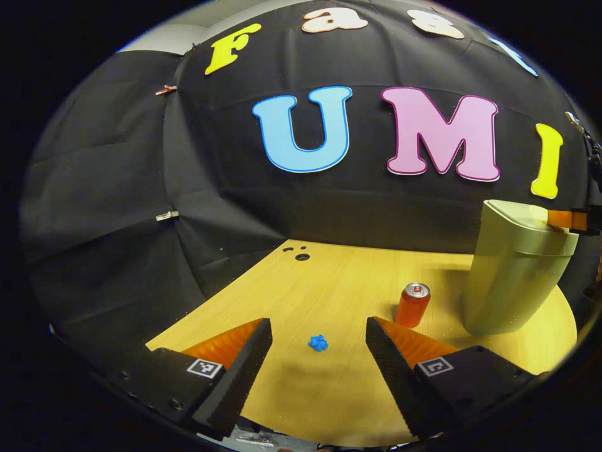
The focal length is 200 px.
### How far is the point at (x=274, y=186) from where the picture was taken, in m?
0.720m.

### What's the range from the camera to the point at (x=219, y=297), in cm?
52.4cm.

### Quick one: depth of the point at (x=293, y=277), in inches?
24.0in.

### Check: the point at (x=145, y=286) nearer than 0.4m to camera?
No.

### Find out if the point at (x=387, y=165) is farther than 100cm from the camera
No.

